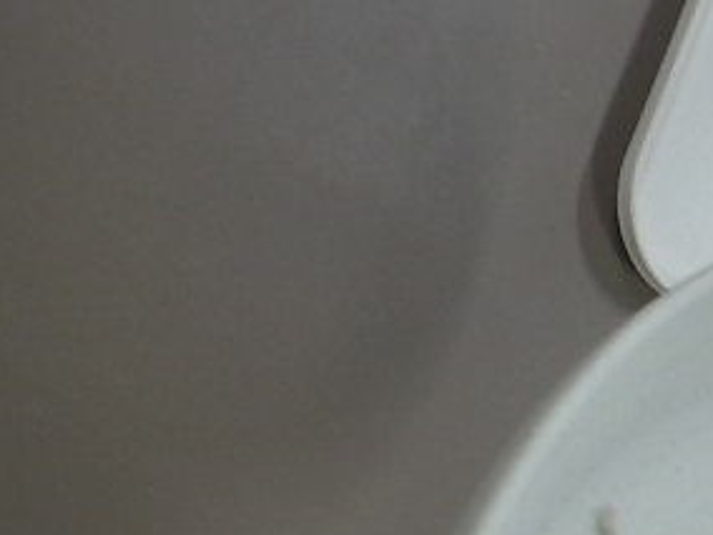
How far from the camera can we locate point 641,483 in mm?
195

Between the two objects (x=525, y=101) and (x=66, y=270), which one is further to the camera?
(x=525, y=101)

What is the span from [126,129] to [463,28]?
4.46 inches

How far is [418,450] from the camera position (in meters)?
0.349

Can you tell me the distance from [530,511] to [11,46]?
182mm

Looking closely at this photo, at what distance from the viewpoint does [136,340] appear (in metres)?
0.304

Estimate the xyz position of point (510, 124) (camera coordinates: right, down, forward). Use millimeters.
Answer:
(47, -44, 368)

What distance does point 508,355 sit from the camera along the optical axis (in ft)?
1.202

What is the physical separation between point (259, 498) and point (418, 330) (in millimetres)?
70

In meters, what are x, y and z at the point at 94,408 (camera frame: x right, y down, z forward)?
(-0.068, 0.036, 0.297)

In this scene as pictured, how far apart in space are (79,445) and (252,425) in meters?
0.050

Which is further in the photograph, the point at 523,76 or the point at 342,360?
the point at 523,76

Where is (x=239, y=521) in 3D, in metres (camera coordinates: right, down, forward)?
(-0.032, 0.070, 0.318)

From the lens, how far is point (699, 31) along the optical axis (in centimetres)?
40.5

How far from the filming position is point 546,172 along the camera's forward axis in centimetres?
37.5

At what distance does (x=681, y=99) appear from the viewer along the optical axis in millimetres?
402

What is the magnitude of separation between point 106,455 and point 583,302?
165mm

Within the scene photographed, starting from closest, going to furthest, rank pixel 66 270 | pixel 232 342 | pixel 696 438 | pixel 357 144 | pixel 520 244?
pixel 696 438
pixel 66 270
pixel 232 342
pixel 357 144
pixel 520 244

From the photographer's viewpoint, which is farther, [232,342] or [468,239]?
[468,239]

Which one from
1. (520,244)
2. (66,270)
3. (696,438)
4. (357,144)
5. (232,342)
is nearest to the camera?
(696,438)

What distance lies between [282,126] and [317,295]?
0.048 m

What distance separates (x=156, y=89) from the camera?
1.009 ft

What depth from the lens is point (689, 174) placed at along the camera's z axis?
1.320 ft
